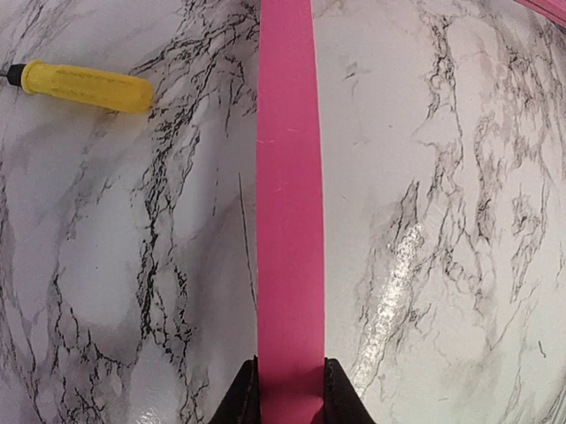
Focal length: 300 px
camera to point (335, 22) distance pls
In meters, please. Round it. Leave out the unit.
0.15
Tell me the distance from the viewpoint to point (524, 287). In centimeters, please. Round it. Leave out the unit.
15
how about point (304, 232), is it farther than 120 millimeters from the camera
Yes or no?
No
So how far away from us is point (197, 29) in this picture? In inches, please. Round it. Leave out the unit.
5
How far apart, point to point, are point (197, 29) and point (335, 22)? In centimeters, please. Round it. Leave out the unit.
8
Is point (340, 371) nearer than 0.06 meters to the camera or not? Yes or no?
No
